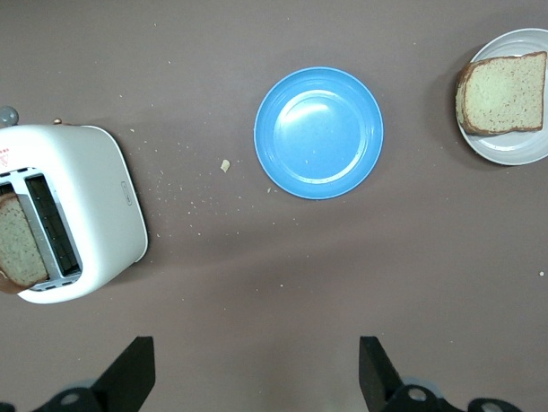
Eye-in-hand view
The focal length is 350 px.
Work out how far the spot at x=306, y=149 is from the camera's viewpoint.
554 millimetres

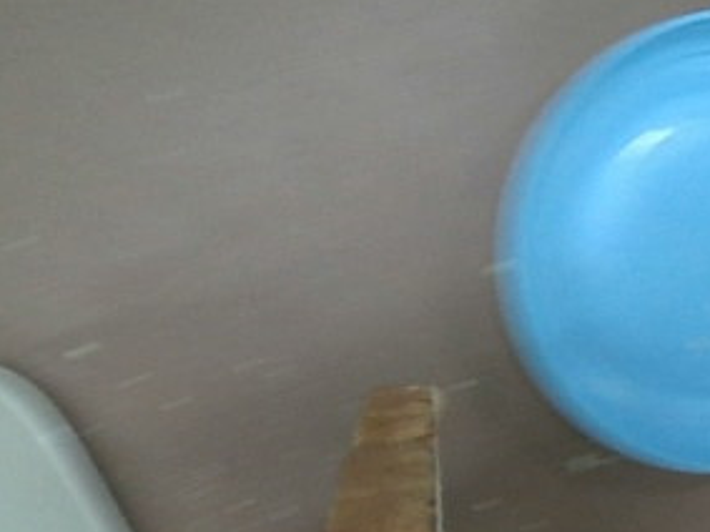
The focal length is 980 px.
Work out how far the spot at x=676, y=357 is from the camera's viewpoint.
431 millimetres

